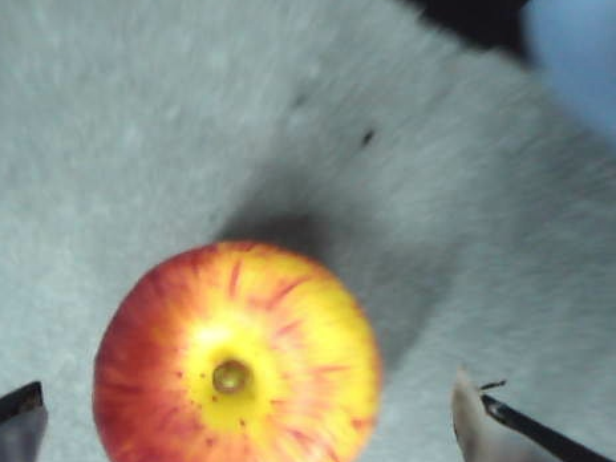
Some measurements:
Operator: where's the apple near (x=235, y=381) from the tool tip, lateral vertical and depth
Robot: left 4 mm; up 3 mm; forward 2 mm
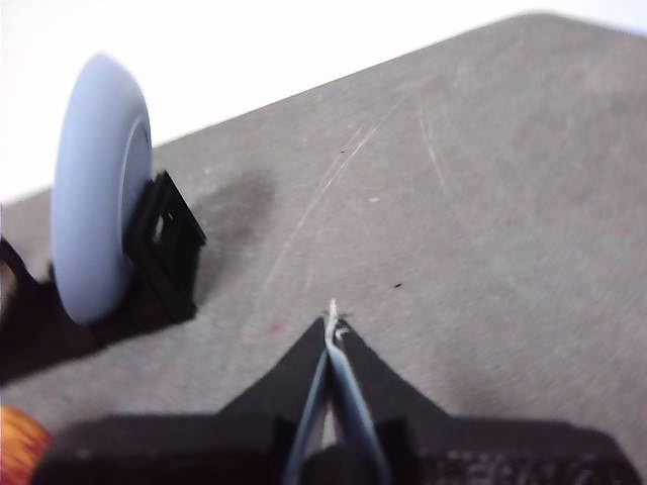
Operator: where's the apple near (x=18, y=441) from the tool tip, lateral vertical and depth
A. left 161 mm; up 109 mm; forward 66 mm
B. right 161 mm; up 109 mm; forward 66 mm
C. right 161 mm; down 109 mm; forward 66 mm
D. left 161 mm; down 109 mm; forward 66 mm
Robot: D
